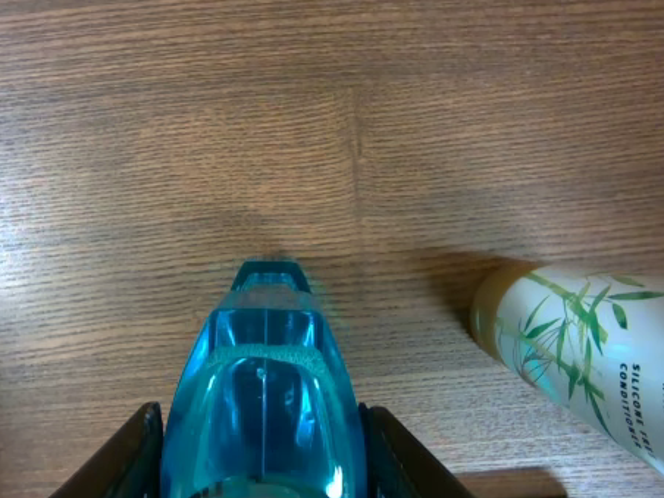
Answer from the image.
The depth at the spot at (x=645, y=323) is 5 inches.
The depth at the spot at (x=94, y=103) is 8 inches.
The depth at the spot at (x=278, y=30) is 8 inches.
